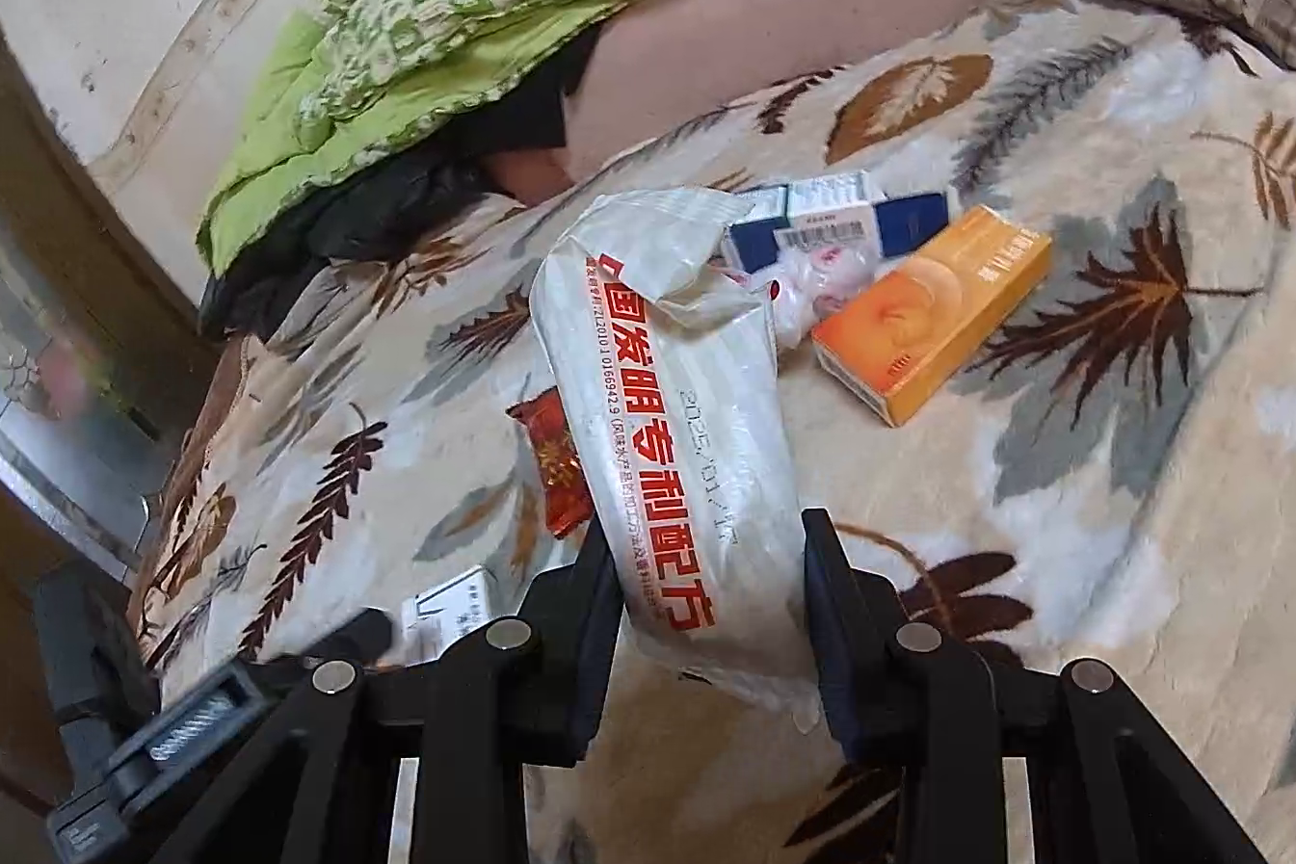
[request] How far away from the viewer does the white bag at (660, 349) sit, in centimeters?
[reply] The white bag at (660, 349) sits about 11.7 cm away.
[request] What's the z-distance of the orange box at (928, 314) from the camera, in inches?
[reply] Estimated at 8.4 in.
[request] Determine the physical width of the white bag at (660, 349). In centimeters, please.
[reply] Roughly 3.9 cm.
